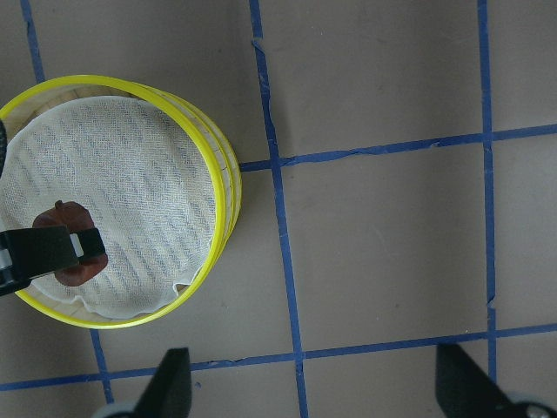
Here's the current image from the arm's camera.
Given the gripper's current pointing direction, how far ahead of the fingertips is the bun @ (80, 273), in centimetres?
13.2
